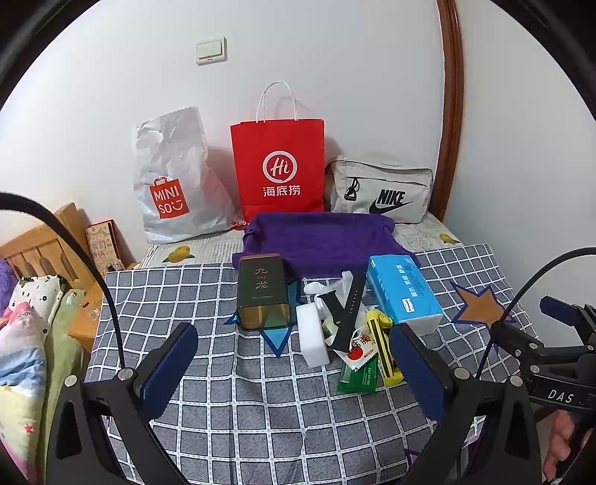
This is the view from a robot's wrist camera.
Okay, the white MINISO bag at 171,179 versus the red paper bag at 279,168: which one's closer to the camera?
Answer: white MINISO bag
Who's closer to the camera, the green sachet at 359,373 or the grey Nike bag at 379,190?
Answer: green sachet
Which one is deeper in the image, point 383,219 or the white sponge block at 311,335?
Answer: point 383,219
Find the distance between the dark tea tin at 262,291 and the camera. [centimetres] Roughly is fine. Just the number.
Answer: 34
